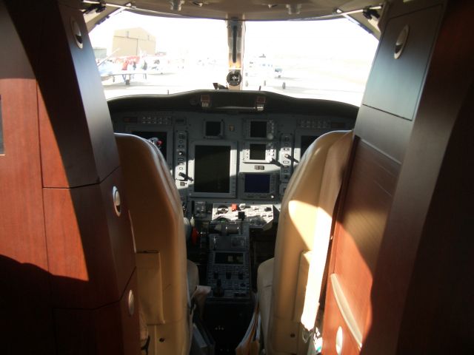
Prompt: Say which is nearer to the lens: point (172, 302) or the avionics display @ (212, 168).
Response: Point (172, 302).

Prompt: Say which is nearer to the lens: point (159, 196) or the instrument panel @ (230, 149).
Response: Point (159, 196).

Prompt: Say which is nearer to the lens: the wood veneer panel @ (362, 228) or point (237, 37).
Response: The wood veneer panel @ (362, 228).

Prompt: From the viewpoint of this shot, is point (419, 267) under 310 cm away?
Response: Yes.

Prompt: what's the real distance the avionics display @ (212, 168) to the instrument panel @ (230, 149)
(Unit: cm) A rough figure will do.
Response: 14 cm.

